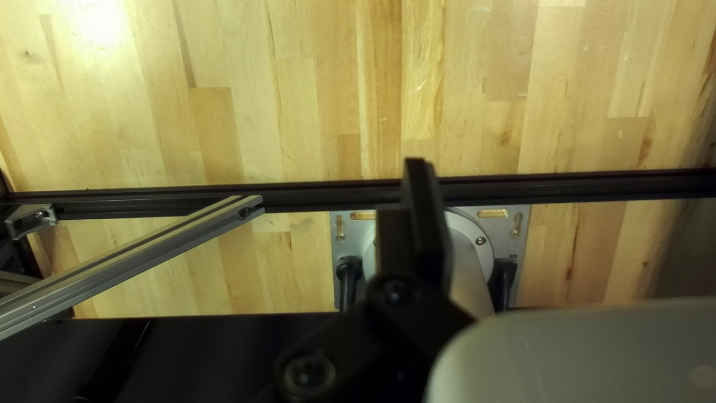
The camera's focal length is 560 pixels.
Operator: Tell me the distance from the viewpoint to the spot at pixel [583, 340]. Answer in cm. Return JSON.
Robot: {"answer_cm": 7.3}
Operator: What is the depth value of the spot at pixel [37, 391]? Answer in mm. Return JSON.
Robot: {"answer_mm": 753}
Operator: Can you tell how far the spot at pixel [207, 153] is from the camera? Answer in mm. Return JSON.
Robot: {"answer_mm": 500}
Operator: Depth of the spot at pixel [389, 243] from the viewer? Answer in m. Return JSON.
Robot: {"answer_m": 0.123}
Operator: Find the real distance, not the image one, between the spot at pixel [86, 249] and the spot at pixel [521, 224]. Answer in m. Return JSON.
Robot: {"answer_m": 0.422}
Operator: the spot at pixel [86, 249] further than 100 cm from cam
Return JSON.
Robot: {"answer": false}
